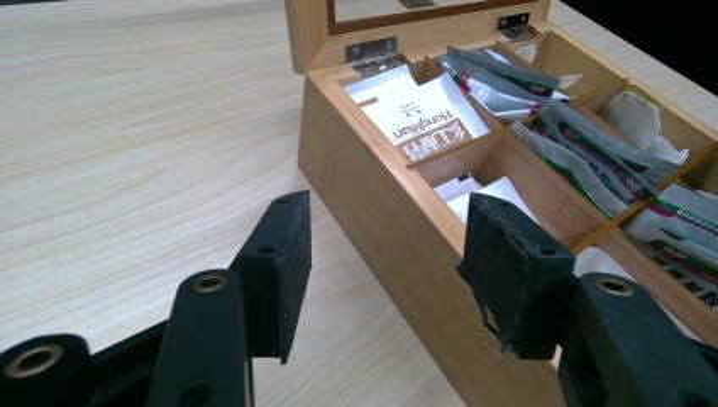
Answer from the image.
Which one is closer up, pixel 603,294 or pixel 542,80?
=> pixel 603,294
Need depth of pixel 451,199 from the camera.
=> 19.3 cm
How far off is pixel 41,224 from whoever took this picture?
=> 19.6 cm
Can you tell how far pixel 600,207 is from the camera?
=> 17.8 cm
Judging from the image, how far is pixel 603,294 from pixel 542,80?
=> 18.5 cm
Pixel 105,112 — depth?
=> 25.2 cm
the depth at pixel 183,275?
=> 19.4 cm
